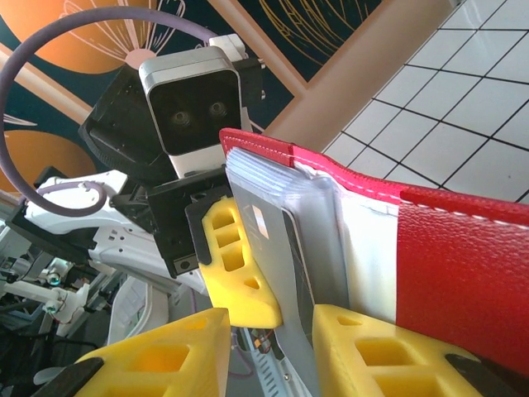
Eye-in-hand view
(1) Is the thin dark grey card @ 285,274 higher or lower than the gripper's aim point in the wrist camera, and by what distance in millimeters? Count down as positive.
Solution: -4
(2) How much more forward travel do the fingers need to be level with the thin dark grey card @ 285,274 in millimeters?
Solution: 16
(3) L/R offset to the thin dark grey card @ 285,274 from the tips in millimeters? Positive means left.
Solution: -5
